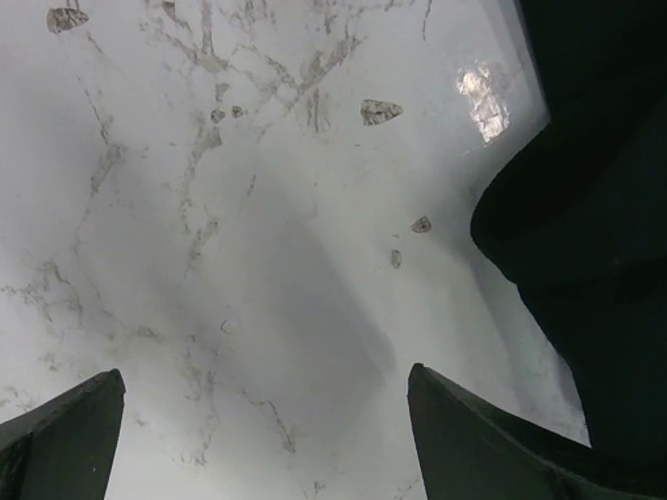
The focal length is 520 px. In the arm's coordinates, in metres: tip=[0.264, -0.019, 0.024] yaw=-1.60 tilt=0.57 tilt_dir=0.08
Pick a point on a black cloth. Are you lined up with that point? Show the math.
Black cloth: pixel (579, 220)
Where the gripper would land: (267, 361)
Gap right in the picture ~ 0.080 m
Gap up in the picture ~ 0.046 m
Picture right, in the arm's axes = (cos(yaw), sin(yaw)) = (cos(-1.60), sin(-1.60)) = (-0.029, -1.000)
Picture up, in the arm's axes = (-sin(yaw), cos(yaw)) = (1.000, -0.029)
Move = gap right * picture right + gap up * picture up = 0.080 * (-0.029, -1.000) + 0.046 * (1.000, -0.029) = (0.044, -0.081) m
New position = tip + move = (0.264, -0.019) + (0.044, -0.081) = (0.308, -0.100) m
Length of the move = sqrt(0.044**2 + (-0.081)**2) = 0.092 m
Lined up (within 0.02 m)? 0.092 >= 0.02, so no
